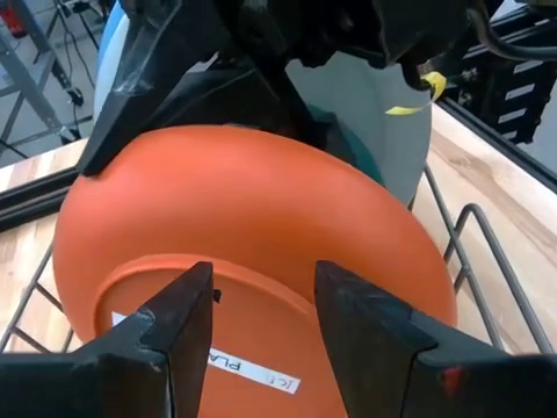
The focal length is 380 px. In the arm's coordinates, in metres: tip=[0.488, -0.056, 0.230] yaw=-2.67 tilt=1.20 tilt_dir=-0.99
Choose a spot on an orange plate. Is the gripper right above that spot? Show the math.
Orange plate: pixel (244, 233)
Going straight down, the gripper lands at: (291, 342)
Error right in the picture ~ -0.007 m
Error up in the picture ~ 0.021 m
Picture right, in the arm's axes = (cos(yaw), sin(yaw)) = (cos(-2.67), sin(-2.67)) = (-0.891, -0.454)
Picture up, in the arm's axes = (-sin(yaw), cos(yaw)) = (0.454, -0.891)
Move = error right * picture right + error up * picture up = -0.007 * (-0.891, -0.454) + 0.021 * (0.454, -0.891) = (0.016, -0.016) m
New position = tip + move = (0.488, -0.056) + (0.016, -0.016) = (0.504, -0.072) m
Length of the move = sqrt(0.016**2 + (-0.016)**2) = 0.023 m
Lined up (within 0.02 m)? 0.023 >= 0.02, so no
